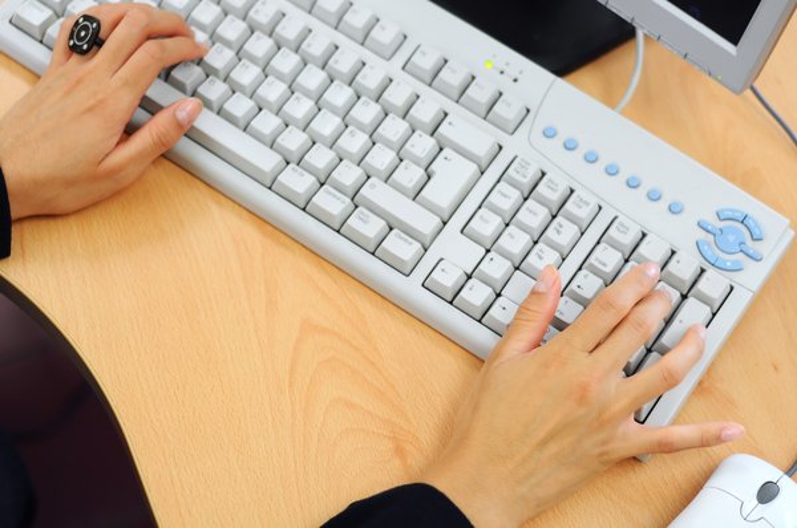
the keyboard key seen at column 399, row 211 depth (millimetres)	943
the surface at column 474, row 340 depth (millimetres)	924
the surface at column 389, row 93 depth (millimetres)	975
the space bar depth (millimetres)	966
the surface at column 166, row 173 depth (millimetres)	988
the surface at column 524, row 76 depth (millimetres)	992
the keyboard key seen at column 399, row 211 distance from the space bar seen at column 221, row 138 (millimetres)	119
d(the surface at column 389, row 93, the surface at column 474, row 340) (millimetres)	164
